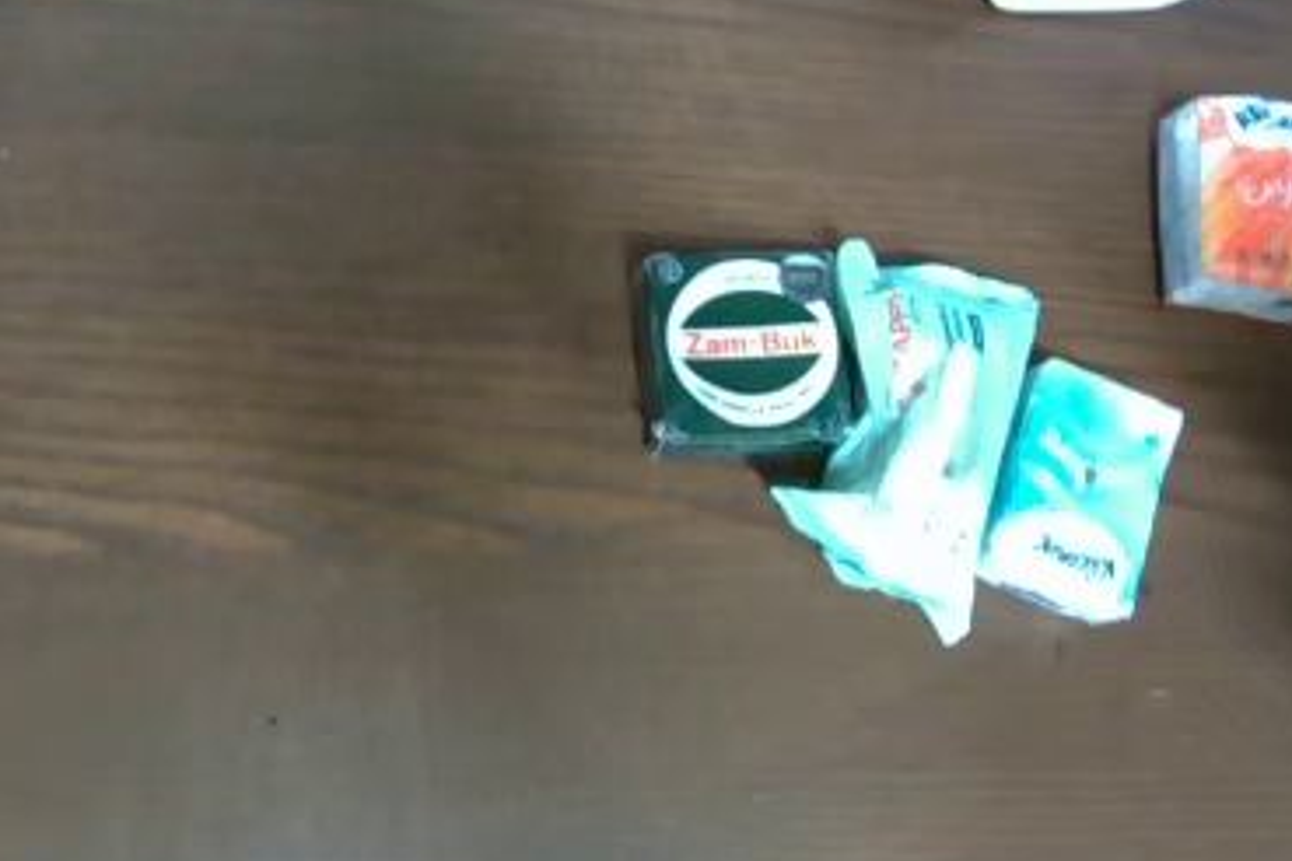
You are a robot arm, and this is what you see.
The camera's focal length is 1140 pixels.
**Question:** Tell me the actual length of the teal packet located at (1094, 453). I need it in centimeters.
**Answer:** roughly 7.7 cm

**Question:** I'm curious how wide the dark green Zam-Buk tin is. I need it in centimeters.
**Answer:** roughly 6.4 cm

